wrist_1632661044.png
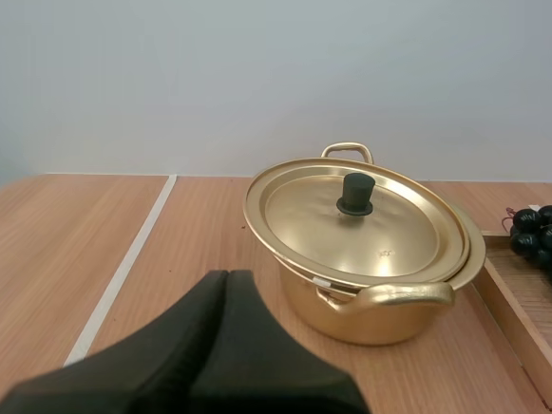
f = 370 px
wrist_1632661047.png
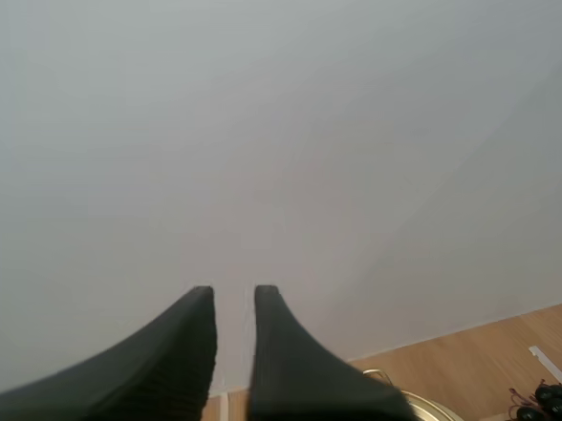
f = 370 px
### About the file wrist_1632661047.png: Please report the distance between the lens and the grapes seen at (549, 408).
0.386 m

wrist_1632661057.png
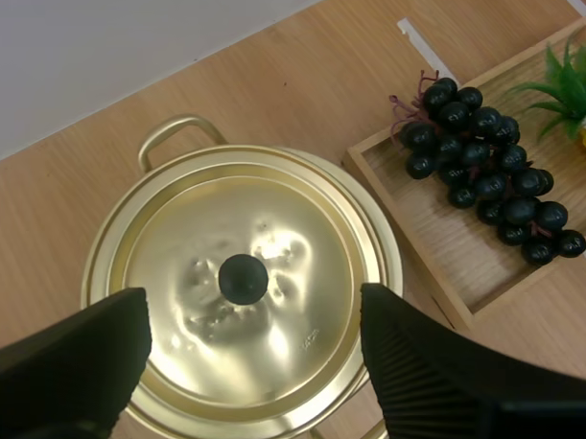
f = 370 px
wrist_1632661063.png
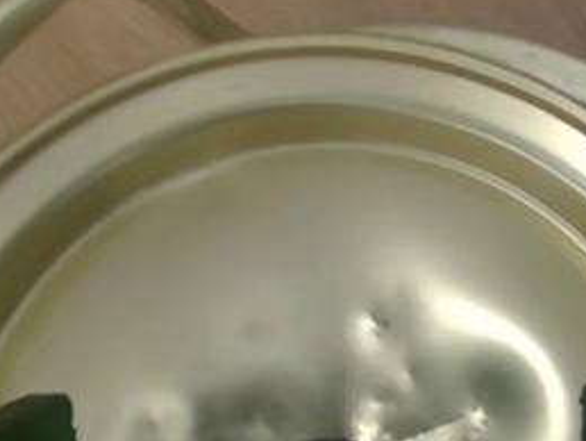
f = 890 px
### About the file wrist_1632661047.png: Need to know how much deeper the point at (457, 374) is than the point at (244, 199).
0.070 m

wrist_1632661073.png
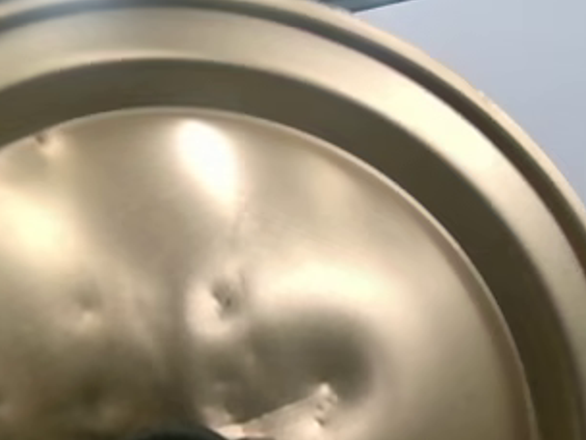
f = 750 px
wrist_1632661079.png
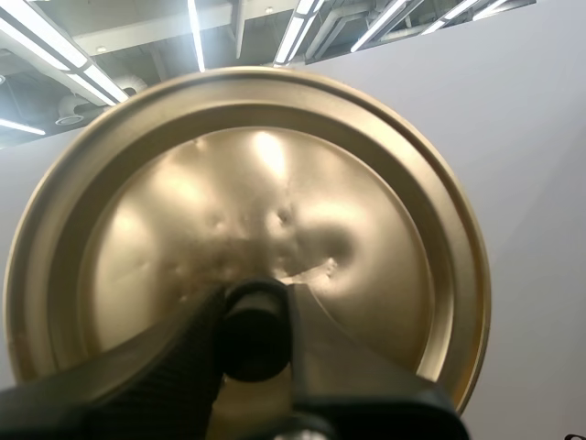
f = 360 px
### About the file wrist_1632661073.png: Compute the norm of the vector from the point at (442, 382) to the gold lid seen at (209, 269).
0.052 m

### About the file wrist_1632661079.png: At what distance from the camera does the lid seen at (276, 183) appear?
0.164 m

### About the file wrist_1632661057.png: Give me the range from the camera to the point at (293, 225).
0.229 m

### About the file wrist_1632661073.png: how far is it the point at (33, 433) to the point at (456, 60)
0.474 m

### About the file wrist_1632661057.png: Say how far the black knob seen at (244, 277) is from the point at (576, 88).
0.277 m

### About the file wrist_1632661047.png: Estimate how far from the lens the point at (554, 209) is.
0.489 m

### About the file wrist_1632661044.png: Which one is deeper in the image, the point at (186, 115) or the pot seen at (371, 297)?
The point at (186, 115)

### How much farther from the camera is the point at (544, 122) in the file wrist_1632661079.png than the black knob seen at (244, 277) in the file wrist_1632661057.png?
0.388 m

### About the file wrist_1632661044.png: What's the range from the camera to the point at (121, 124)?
0.464 m

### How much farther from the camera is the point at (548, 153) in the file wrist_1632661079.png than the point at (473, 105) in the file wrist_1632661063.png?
0.428 m

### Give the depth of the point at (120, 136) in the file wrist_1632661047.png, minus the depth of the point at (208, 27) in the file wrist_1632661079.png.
-3.698 m

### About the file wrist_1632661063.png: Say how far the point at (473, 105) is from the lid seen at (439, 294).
0.034 m

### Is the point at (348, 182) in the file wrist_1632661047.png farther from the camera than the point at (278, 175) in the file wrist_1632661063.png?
Yes

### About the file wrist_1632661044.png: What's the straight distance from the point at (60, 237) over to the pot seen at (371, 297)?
0.326 m

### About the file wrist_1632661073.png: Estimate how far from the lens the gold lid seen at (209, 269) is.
0.148 m

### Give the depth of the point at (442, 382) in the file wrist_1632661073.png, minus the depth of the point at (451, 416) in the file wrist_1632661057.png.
0.089 m

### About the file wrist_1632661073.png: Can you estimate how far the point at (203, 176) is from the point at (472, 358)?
0.066 m

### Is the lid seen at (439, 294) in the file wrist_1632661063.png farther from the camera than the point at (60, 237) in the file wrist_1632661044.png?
No

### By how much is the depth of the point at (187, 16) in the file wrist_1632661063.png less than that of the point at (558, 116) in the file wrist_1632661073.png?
0.409 m

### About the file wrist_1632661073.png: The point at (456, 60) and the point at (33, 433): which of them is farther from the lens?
The point at (456, 60)

